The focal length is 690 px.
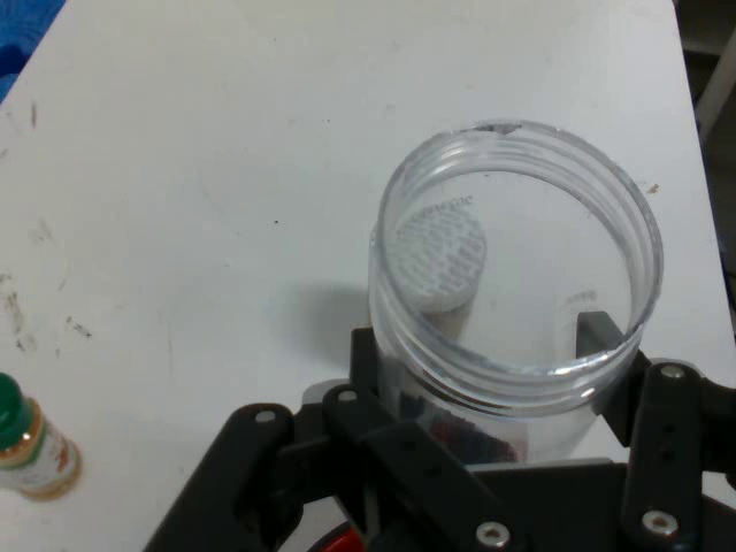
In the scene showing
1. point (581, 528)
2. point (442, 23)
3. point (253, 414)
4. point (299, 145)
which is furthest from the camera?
point (442, 23)

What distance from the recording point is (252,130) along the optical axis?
0.585m

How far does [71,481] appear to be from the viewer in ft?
1.362

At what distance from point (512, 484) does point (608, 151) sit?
52.2 cm

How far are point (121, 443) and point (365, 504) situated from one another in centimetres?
34.9

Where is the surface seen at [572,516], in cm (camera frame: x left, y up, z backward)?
(-3.0, -3.6, -10.5)

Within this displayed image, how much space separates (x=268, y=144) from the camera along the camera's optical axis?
576 millimetres

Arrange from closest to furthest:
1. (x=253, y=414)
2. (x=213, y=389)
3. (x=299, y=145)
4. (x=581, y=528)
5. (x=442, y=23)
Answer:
(x=581, y=528) → (x=253, y=414) → (x=213, y=389) → (x=299, y=145) → (x=442, y=23)

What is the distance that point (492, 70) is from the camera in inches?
25.21

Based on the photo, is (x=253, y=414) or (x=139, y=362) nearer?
(x=253, y=414)

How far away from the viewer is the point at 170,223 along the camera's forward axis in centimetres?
52.6

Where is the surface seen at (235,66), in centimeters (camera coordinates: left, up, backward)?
(12.0, 18.8, -62.8)

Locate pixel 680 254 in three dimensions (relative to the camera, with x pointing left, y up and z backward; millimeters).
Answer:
(-233, 15, -526)

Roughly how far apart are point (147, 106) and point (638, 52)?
45.1 centimetres

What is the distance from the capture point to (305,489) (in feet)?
0.452

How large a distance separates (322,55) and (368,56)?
4.2cm

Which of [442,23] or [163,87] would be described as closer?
[163,87]

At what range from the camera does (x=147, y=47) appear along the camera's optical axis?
0.634 meters

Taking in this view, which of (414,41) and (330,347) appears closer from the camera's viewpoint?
(330,347)

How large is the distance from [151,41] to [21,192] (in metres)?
0.194

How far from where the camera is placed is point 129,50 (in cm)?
63.1

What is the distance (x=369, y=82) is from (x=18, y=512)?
1.414 feet

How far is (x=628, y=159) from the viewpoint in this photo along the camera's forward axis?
1.908 ft
